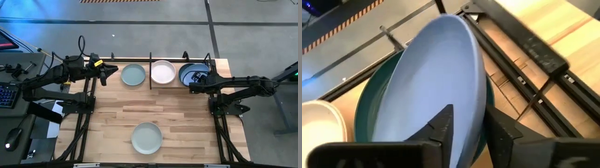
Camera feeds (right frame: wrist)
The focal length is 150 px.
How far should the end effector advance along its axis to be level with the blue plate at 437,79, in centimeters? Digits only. 7.3
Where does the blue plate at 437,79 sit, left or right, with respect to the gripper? left
